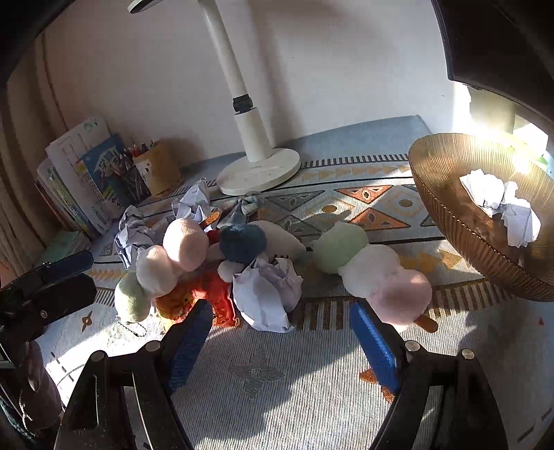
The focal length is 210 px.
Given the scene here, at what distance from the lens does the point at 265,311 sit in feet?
0.462

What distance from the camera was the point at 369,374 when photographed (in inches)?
4.72

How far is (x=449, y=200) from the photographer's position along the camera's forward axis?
0.678ft

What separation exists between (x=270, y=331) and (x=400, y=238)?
156 mm

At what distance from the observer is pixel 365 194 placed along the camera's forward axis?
0.855ft

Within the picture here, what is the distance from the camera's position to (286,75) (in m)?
0.312

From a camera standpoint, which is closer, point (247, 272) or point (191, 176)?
point (247, 272)

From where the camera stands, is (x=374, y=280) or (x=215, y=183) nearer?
(x=374, y=280)

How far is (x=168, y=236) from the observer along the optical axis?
0.162m

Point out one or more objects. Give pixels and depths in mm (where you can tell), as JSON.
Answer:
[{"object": "crumpled paper ball", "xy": [267, 294], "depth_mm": 139}, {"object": "desk", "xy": [263, 398], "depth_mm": 126}, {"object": "amber ribbed bowl", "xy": [447, 208]}, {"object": "red plush", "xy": [215, 298], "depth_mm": 165}, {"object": "plush dango skewer", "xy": [374, 273], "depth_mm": 149}]

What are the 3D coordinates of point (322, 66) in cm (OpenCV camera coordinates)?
(8.1, -33.5, 28.7)

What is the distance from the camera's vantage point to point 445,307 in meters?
0.132

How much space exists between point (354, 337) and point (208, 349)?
12.2cm

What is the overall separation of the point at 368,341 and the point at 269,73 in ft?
1.453

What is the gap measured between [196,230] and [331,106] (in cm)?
36.3

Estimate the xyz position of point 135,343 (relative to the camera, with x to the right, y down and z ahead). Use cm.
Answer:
(-16.0, 10.9, 18.0)

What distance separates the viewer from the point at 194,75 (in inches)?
12.57

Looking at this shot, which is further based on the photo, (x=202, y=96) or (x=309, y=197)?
(x=202, y=96)
